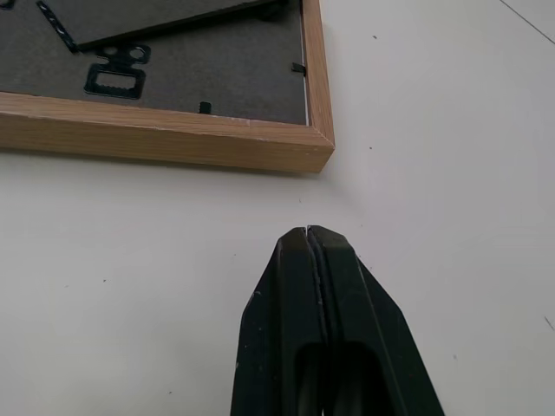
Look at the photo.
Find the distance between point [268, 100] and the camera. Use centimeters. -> 14.5 cm.
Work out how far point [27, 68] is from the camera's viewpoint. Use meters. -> 0.128 m.
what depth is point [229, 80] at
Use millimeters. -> 146 mm.
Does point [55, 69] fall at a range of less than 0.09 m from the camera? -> No.
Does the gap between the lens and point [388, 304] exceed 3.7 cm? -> Yes.
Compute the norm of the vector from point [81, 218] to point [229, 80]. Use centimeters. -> 8.0 cm.
